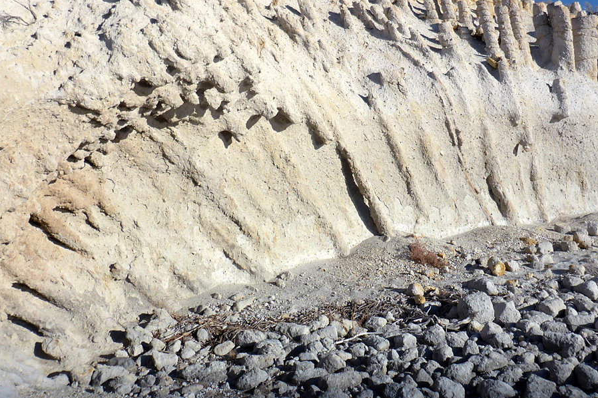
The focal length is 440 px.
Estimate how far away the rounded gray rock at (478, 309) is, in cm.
387.3
